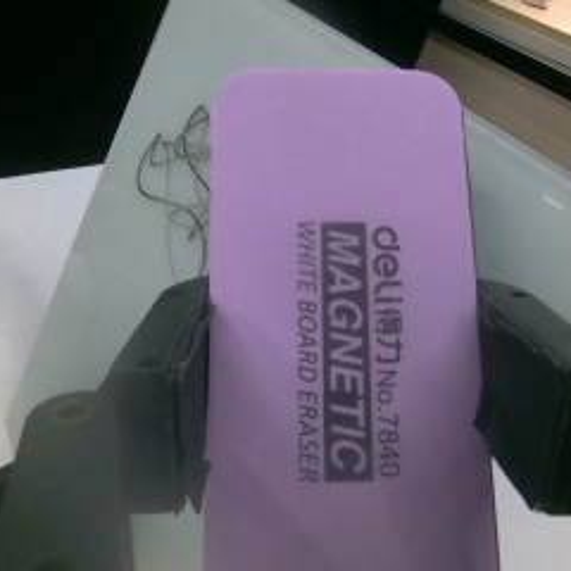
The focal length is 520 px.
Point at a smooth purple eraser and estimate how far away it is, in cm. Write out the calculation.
Pixel: (348, 481)
Endpoints: (215, 321), (477, 321)
Span in pixels = 477 - 215 = 262 px
True span ≈ 4.4 cm
Distance from the camera = focal length · true span / span in pixels = 520 · 4.4 / 262 = 8.7 cm
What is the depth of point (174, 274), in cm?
20.8
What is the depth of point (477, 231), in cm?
12.9
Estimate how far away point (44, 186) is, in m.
0.525
